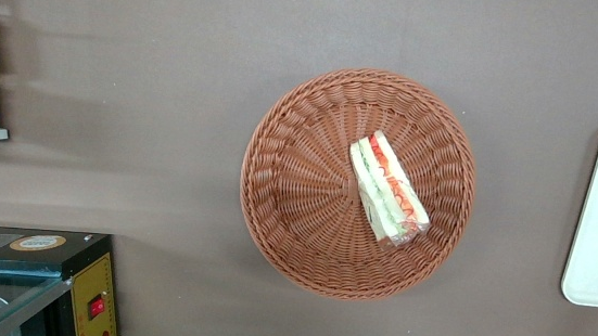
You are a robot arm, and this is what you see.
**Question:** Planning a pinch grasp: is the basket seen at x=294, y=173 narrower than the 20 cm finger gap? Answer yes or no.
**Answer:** No.

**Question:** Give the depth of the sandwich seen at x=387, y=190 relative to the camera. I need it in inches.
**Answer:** 19.2 in.

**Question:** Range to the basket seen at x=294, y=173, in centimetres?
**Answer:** 56.4 cm.

